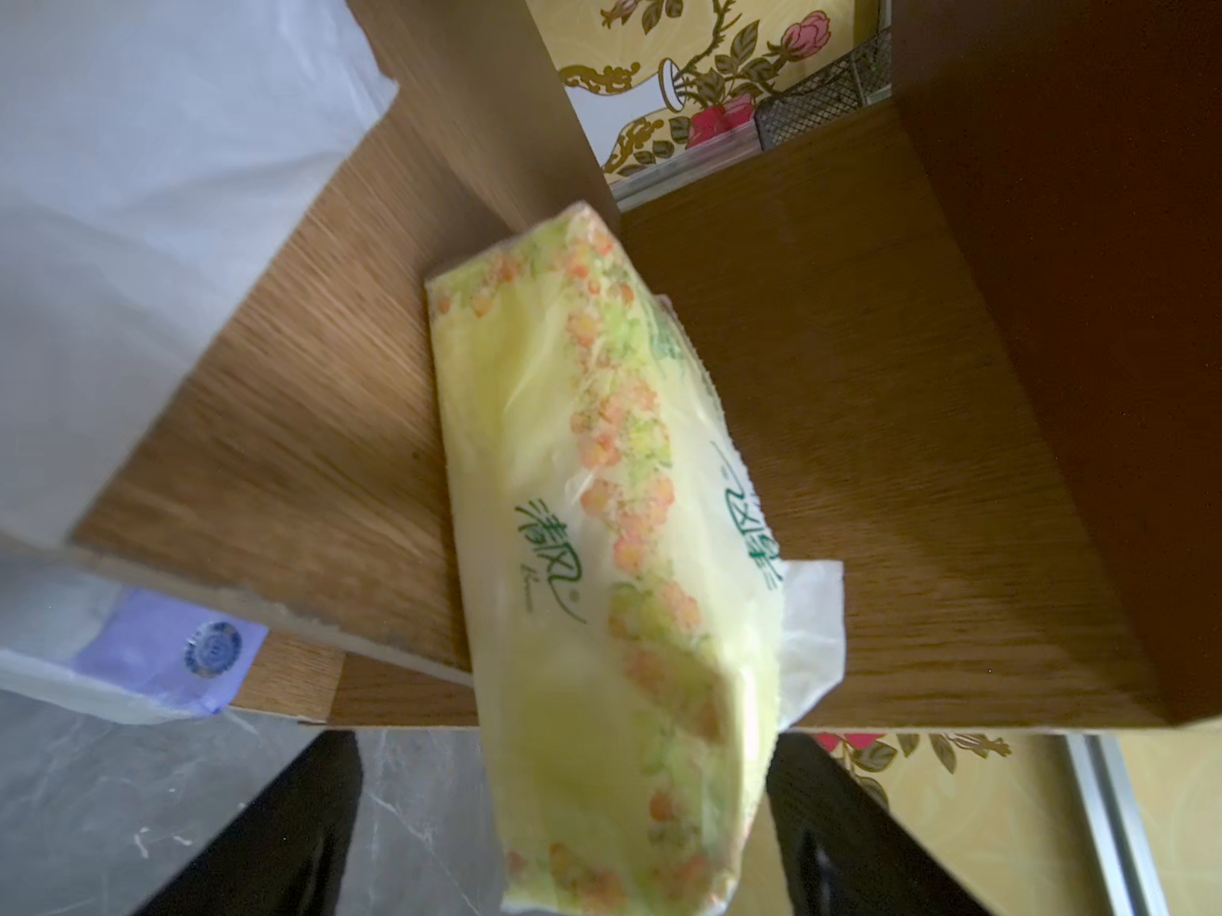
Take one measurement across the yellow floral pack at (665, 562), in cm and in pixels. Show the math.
True size ≈ 6.8 cm
Opposite edges: (463, 590), (778, 548)
Size in the image = √((778 − 463)² + (590 − 548)²) = 318 px
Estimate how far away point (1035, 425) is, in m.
0.167
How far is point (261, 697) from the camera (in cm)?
22.7
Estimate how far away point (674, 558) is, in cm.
9.5
